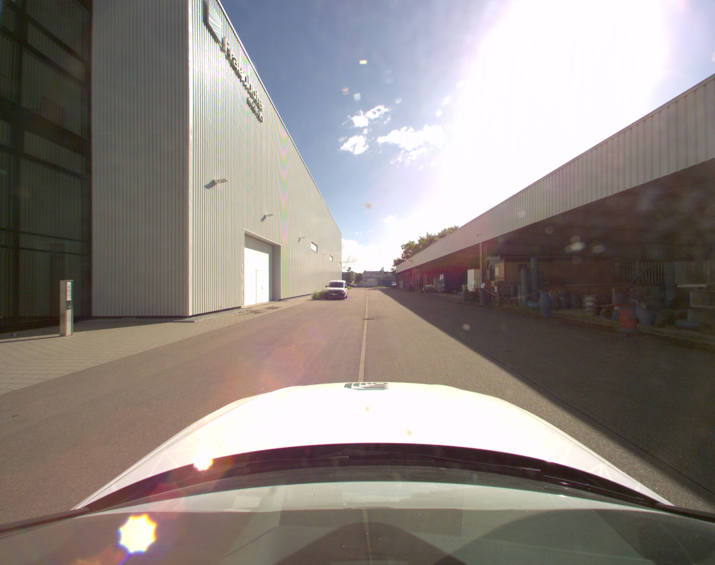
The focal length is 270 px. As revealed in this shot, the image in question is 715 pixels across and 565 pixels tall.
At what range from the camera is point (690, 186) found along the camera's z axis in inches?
431

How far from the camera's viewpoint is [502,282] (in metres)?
16.1

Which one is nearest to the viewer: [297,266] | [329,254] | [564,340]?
[564,340]

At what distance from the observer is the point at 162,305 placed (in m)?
10.4

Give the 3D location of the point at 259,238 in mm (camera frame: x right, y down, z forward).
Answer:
(-6935, -2847, 18040)

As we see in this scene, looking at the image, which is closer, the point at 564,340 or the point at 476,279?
the point at 564,340

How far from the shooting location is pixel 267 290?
2012cm

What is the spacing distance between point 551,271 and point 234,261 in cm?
1993

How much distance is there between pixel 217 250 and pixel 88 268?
4551 mm

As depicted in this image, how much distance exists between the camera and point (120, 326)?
29.7 ft

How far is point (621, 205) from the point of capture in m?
13.6

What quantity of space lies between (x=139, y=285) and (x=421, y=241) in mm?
70934

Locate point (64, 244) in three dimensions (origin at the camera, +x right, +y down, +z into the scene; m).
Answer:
(-11.70, -1.42, 10.52)

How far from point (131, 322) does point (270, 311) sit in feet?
18.1

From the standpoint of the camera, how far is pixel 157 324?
950 centimetres

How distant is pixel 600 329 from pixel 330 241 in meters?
43.9

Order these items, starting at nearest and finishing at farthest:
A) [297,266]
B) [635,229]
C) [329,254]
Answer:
[635,229], [297,266], [329,254]

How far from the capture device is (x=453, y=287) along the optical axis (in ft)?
98.5

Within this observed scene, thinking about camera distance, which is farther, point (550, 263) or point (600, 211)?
point (550, 263)

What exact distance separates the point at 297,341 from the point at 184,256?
6655 millimetres

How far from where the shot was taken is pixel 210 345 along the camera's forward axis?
6.41 metres

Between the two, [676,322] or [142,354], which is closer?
[142,354]

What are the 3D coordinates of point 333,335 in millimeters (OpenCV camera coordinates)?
(-870, 1594, 7887)
